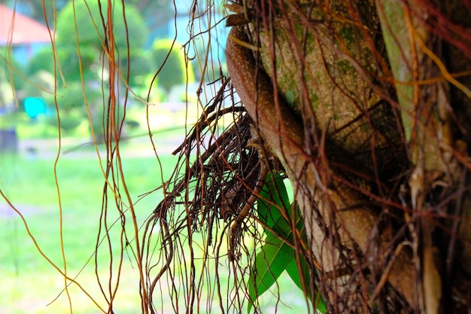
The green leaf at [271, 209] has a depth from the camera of 157.5 centimetres.
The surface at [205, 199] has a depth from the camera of 153.5 centimetres.
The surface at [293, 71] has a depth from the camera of 122.9 centimetres.
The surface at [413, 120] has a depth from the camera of 110.6 centimetres.
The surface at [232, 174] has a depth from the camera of 154.4 centimetres.
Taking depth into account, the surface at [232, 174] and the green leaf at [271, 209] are 10.6 centimetres apart.
